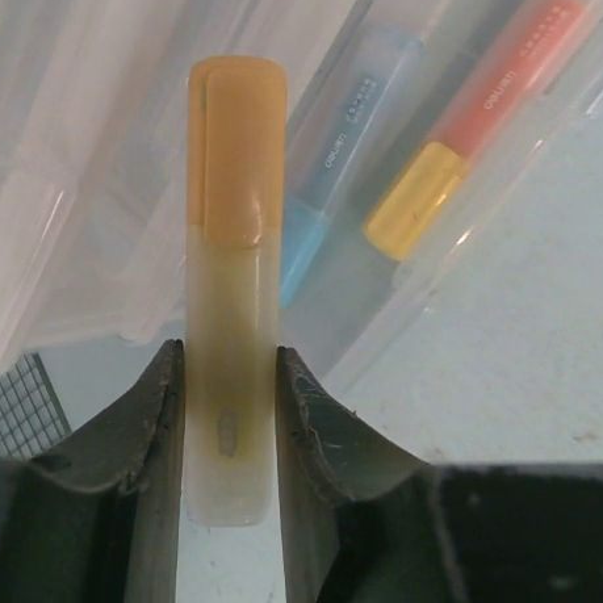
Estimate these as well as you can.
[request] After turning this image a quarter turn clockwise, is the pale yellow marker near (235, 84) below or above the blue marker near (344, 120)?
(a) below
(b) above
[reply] b
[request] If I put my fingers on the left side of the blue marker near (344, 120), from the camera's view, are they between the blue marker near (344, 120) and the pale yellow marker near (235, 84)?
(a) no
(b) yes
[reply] b
